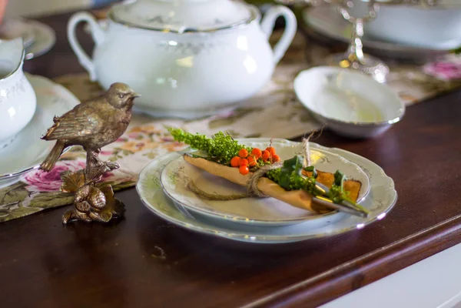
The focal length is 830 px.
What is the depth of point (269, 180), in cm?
80.1
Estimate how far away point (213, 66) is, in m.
1.033
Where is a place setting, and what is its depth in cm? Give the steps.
Pixel: (265, 209)
Edges: (138, 191), (396, 198)
Size in pixels = sqrt((396 - 138)**2 + (198 - 191)**2) = 258 px
Physical size ~ 25.1 cm
Depth = focal length * physical size / size in pixels = 830 * 25.1 / 258 = 80.7 cm
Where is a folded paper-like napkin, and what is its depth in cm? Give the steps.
Pixel: (271, 185)
Edges: (185, 159), (356, 199)
Size in pixels = sqrt((356 - 185)**2 + (199 - 159)**2) = 176 px
Physical size ~ 16.8 cm
Depth = focal length * physical size / size in pixels = 830 * 16.8 / 176 = 79.2 cm
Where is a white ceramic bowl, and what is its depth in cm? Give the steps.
Pixel: (348, 101)
Edges: (294, 82), (399, 119)
Size in pixels = sqrt((399 - 294)**2 + (119 - 82)**2) = 111 px
Physical size ~ 15.2 cm
Depth = focal length * physical size / size in pixels = 830 * 15.2 / 111 = 113.7 cm
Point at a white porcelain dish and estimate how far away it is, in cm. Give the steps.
Pixel: (267, 234)
Edges: (143, 202), (392, 206)
Size in pixels = sqrt((392 - 143)**2 + (206 - 202)**2) = 249 px
Physical size ~ 23.6 cm
Depth = focal length * physical size / size in pixels = 830 * 23.6 / 249 = 78.7 cm
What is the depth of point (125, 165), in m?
0.950
